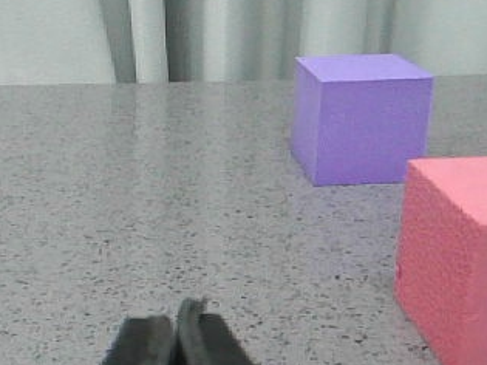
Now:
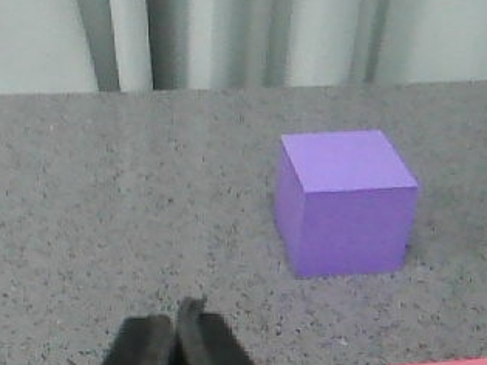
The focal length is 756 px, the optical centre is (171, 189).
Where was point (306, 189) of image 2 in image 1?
[322, 80]
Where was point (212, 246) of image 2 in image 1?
[230, 168]
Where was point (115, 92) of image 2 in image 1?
[133, 83]
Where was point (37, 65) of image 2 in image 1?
[58, 58]
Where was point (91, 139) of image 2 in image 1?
[109, 110]
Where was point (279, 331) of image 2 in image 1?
[299, 216]
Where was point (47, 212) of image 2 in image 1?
[64, 150]
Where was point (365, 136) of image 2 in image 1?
[379, 57]
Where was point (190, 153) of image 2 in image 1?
[207, 116]
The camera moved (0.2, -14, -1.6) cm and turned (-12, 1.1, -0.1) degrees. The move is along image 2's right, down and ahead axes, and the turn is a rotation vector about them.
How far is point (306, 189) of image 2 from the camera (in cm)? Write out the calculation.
Match in image 1: (322, 80)
Lens distortion: small
Without the rotation = (322, 80) rotated by (12, -1.1, 0.1) degrees = (315, -88)
Parallax in y = -88 - 189 = -277 px
Pixels from centre = -88 - 189 = -277 px
Depth = (focal length * move down - pixels from centre * move ahead) / parallax = (756 * (-14) - (-277) * (-1.6)) / (-277) = (-10584 - 443.2) / (-277) = -11027.2 / (-277) = 39.8 cm
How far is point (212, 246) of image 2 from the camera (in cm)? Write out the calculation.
Match in image 1: (230, 168)
Lens distortion: small
Without the rotation = (230, 168) rotated by (12, -1.1, 0.1) degrees = (217, 6)
Parallax in y = 6 - 246 = -240 px
Pixels from centre = 6 - 189 = -183 px
Depth = (focal length * move down - pixels from centre * move ahead) / parallax = (756 * (-14) - (-183) * (-1.6)) / (-240) = (-10584 - 292.8) / (-240) = -10876.8 / (-240) = 45.3 cm
